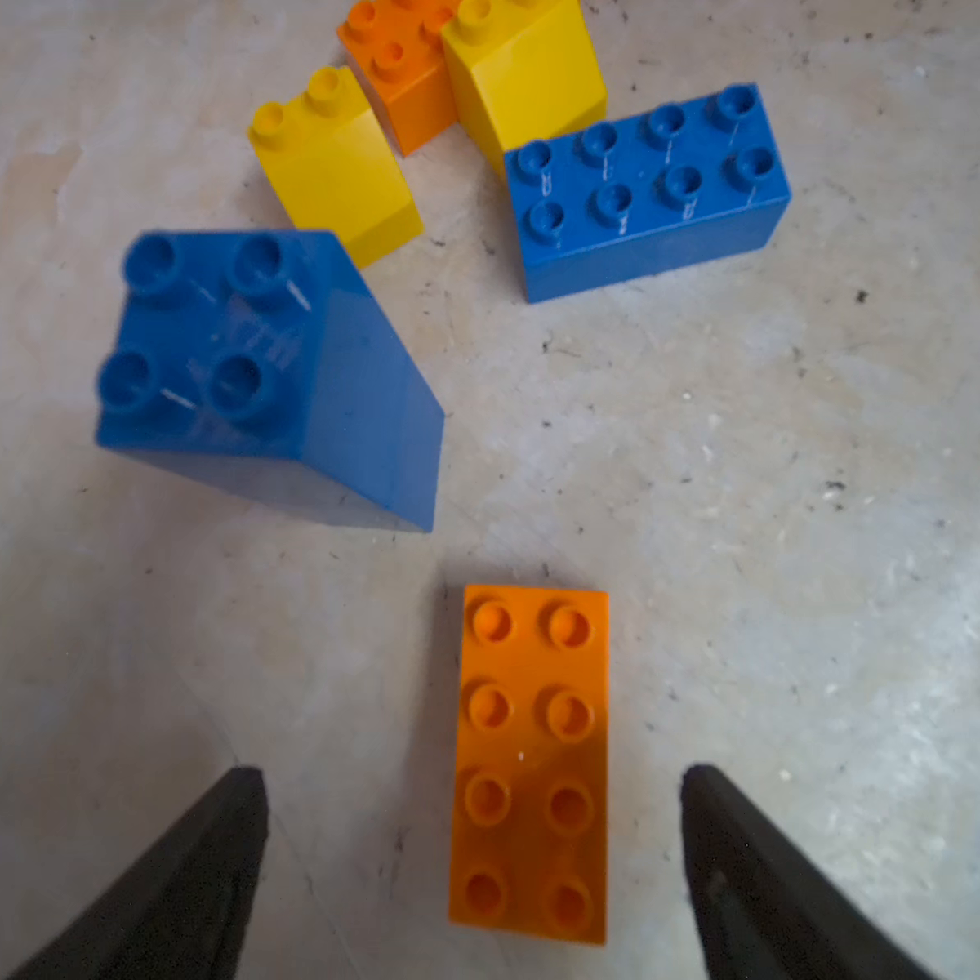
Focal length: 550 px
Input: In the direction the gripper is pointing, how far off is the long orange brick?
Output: 1.5 cm
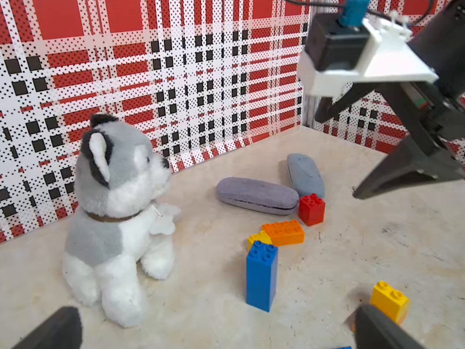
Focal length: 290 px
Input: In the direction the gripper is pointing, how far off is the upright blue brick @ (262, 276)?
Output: 18.8 cm
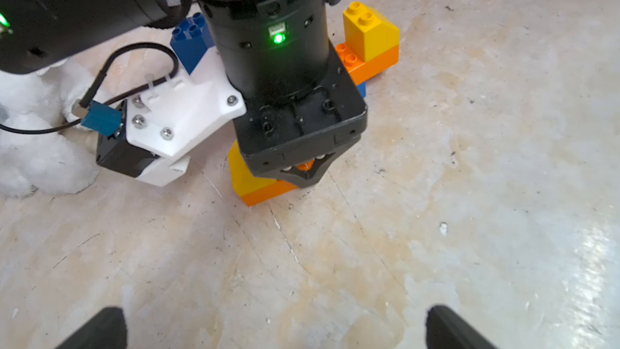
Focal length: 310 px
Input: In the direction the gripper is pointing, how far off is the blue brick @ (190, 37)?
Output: 22.1 cm
